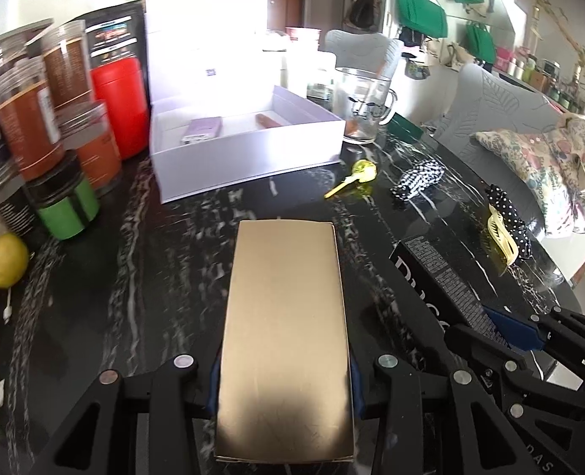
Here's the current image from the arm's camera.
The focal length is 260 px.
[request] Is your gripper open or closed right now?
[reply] Open, around a box
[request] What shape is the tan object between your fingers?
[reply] It is a tall rectangular box.
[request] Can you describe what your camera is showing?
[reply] A black gripper is around a plain tan box above a dark speckled surface, with an open white box, jars, a clear mug and various small items beyond it.
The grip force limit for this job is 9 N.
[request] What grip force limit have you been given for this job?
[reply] 9 N
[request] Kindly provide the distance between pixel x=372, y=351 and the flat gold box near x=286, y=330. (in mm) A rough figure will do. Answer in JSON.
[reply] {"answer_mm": 32}
